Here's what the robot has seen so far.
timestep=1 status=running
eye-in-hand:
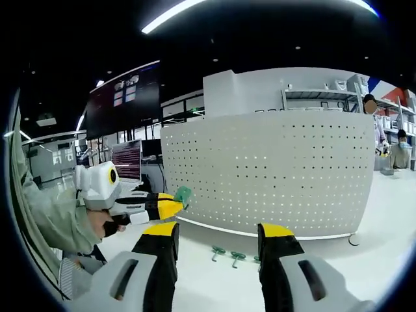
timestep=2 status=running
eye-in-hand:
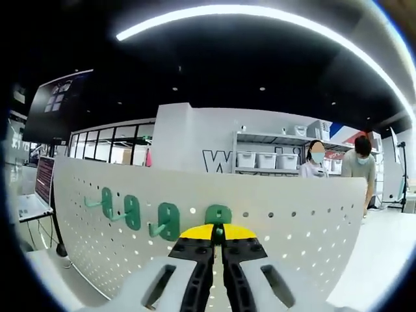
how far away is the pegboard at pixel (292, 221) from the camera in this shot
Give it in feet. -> 0.4
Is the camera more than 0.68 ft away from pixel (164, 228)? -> No.
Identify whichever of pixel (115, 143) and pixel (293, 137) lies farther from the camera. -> pixel (115, 143)
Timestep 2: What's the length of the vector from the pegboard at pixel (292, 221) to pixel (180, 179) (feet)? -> 0.4
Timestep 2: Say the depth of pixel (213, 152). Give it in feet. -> 8.8
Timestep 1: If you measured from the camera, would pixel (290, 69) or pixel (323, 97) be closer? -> pixel (323, 97)
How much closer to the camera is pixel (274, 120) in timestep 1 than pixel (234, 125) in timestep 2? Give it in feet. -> 7.9
